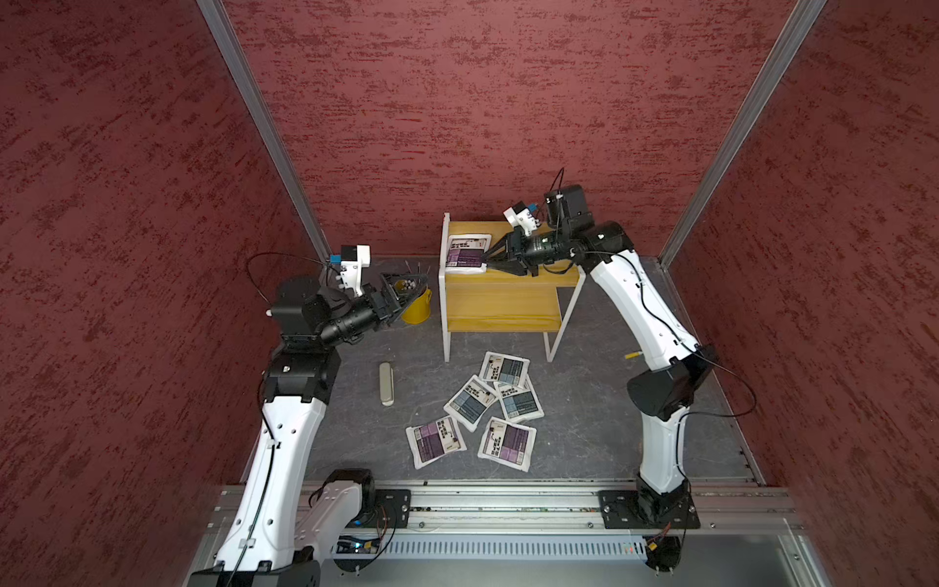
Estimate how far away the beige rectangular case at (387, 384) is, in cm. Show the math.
Actual span ≈ 11.2 cm
Edge pixels: (387, 362), (387, 406)
Span in the image = 406 - 362 = 44 px
Focal length ≈ 350 px
Distance = focal length * actual span / span in the image = 350 * 11.2 / 44 = 89.1 cm
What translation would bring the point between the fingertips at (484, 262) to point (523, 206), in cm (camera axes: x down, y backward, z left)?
-11.4, 0.8, -7.9
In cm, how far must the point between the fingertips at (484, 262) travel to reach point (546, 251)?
14.0
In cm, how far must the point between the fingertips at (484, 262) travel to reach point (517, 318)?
21.1
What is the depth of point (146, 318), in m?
0.60
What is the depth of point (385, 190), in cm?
106.0
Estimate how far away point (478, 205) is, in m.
1.10
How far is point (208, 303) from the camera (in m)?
0.73
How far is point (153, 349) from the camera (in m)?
0.61
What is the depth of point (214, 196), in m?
0.75
